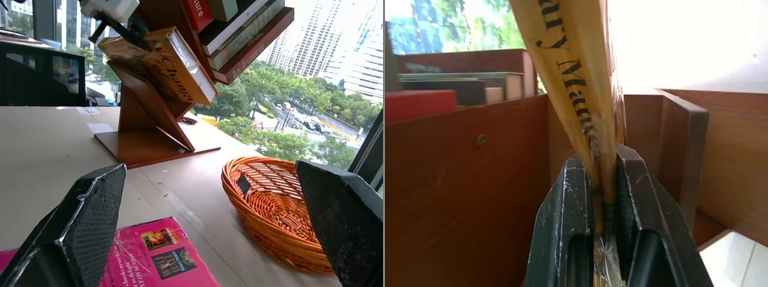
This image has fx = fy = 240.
> Give me the depth of the golden-yellow book at (571,66). [inches]
2.4 inches
> From this vantage point, how far off is point (649,210) in inches?
2.4 inches
> Quick one: depth of point (557,62) in inches?
2.3 inches
